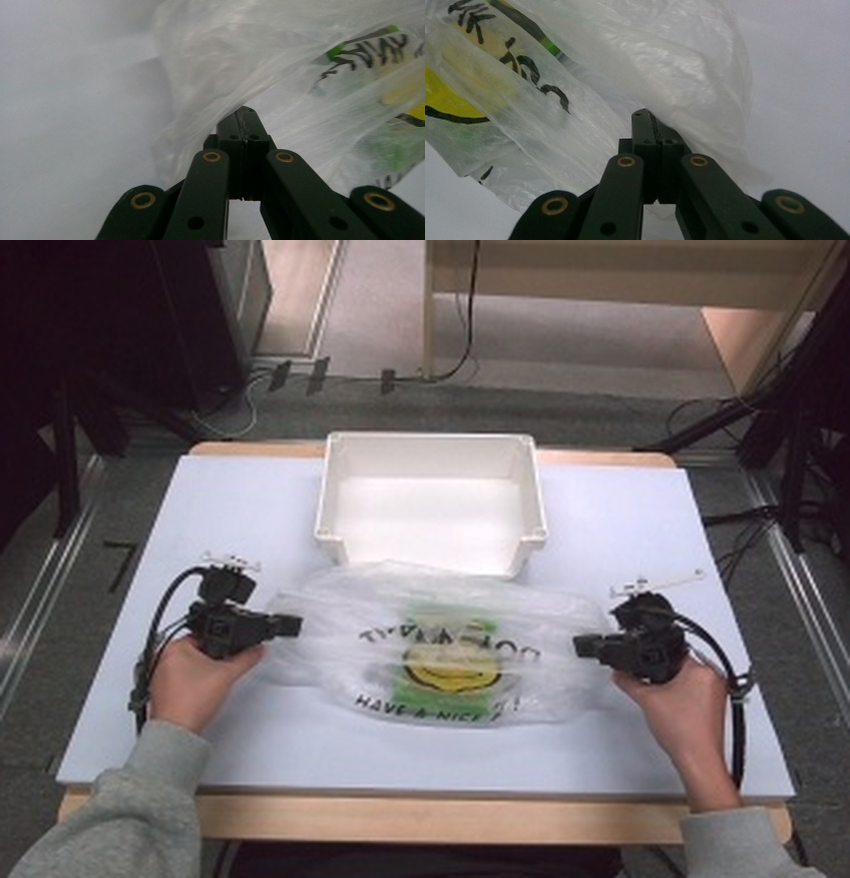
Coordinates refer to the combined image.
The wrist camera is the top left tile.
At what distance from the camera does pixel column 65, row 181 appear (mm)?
around 107 mm
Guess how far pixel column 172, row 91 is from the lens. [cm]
around 13.0 cm
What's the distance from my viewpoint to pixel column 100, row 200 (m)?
around 0.111 m
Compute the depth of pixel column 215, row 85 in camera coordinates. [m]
around 0.137 m
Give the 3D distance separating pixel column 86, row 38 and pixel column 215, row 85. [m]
around 0.083 m
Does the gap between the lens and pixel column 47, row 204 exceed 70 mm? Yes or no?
yes
